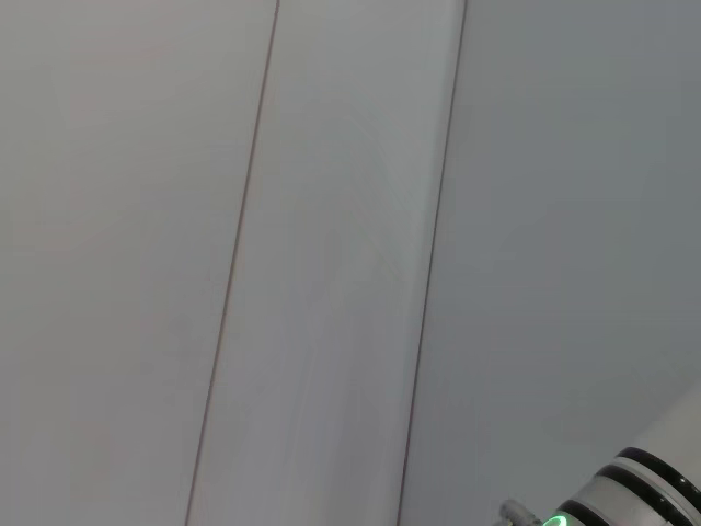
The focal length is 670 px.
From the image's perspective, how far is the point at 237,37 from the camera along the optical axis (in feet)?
1.813

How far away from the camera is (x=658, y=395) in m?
0.685

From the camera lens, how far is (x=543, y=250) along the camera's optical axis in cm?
76.5

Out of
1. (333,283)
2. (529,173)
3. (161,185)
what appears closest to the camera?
(161,185)

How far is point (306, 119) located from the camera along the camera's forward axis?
2.054ft

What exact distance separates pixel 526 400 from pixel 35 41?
0.591 meters

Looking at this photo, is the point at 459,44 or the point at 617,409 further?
the point at 459,44

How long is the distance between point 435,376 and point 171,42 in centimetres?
49.3

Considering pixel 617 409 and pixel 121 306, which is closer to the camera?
pixel 121 306

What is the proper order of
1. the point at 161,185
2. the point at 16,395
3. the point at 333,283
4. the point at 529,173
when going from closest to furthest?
1. the point at 16,395
2. the point at 161,185
3. the point at 333,283
4. the point at 529,173

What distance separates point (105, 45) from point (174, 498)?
1.088 ft

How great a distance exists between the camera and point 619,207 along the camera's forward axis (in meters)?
0.731

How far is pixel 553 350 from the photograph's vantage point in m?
0.742

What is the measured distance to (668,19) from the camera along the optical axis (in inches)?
28.94

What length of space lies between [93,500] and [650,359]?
1.783 ft

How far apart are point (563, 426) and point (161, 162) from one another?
1.651 ft

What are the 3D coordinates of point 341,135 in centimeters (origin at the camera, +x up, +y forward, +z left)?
(13.2, 67.2, 0.2)

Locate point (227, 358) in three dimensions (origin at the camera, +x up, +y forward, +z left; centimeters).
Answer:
(-7.7, 55.2, 9.6)

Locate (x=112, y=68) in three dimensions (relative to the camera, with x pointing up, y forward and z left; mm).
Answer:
(135, 460, 158)

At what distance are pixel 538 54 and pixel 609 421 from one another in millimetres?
433

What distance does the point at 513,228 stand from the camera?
78.9 cm

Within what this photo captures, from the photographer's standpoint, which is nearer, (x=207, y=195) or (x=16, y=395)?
(x=16, y=395)

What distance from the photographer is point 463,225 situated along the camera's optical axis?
824 mm
